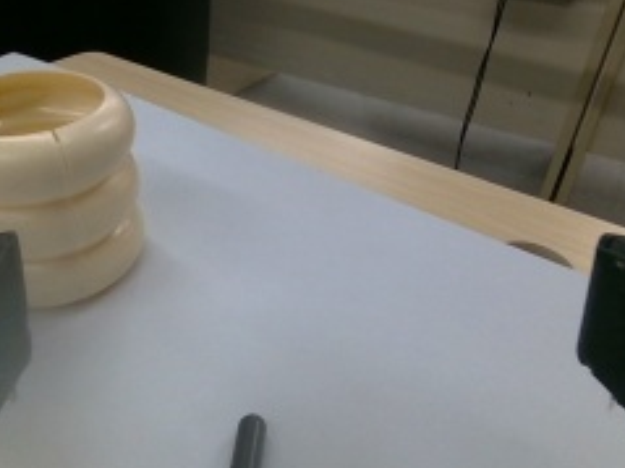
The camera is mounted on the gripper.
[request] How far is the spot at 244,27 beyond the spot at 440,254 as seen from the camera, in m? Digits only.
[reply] 1.316
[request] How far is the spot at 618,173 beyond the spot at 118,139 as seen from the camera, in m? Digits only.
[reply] 1.248
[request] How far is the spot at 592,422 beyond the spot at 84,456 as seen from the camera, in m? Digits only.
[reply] 0.038
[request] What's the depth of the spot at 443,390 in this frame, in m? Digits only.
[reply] 0.267
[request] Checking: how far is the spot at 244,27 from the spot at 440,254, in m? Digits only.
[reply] 1.486
